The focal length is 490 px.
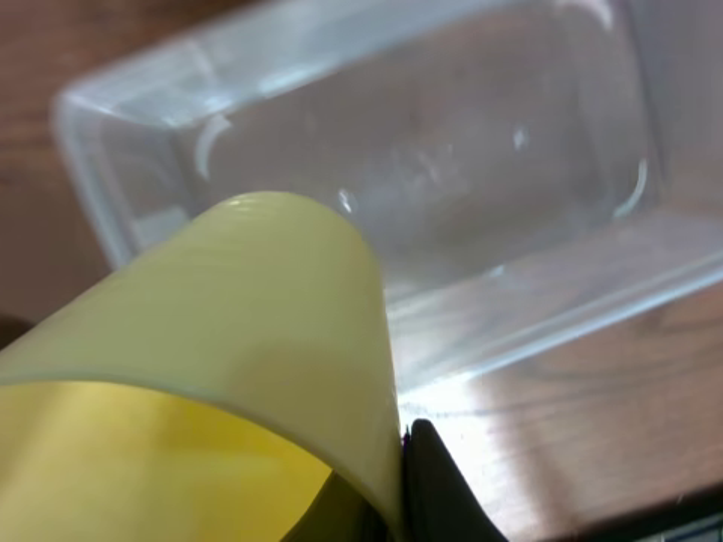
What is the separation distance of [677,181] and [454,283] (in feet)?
0.54

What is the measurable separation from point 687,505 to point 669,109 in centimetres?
31.4

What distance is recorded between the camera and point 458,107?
29.8 cm

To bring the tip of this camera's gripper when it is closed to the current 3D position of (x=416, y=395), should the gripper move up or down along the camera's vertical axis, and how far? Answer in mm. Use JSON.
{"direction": "down", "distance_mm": 54}

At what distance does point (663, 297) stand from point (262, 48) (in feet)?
1.02

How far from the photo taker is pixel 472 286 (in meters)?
0.33

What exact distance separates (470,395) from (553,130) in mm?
189

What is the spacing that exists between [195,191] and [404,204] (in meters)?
0.13

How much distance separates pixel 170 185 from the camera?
0.29m

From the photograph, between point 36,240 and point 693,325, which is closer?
point 36,240

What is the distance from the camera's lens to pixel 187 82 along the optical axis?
28.6 centimetres

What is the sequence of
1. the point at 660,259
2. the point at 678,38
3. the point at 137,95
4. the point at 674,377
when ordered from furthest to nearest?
the point at 674,377 > the point at 660,259 > the point at 678,38 > the point at 137,95

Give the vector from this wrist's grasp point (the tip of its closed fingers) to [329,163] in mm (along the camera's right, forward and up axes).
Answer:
(-24, 209, 100)

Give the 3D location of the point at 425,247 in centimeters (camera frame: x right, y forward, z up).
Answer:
(4.2, 32.0, 1.5)

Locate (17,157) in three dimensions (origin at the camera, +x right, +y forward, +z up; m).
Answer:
(-0.202, 0.299, 0.067)

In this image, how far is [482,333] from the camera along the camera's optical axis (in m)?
0.34

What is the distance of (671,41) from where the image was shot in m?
0.29

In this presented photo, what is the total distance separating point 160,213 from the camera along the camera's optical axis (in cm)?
26.5

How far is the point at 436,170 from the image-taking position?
30.7cm

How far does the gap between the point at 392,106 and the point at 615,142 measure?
0.15 m

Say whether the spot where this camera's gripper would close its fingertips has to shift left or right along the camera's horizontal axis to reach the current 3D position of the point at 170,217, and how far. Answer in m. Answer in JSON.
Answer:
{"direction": "left", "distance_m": 0.110}

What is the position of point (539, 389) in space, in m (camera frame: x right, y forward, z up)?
(0.130, 0.349, -0.086)

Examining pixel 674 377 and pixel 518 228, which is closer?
pixel 518 228

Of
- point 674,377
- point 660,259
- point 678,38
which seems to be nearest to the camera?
point 678,38

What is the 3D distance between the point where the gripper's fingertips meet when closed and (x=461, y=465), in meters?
0.30

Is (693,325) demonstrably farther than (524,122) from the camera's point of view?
Yes

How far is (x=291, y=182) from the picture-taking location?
12.05 inches
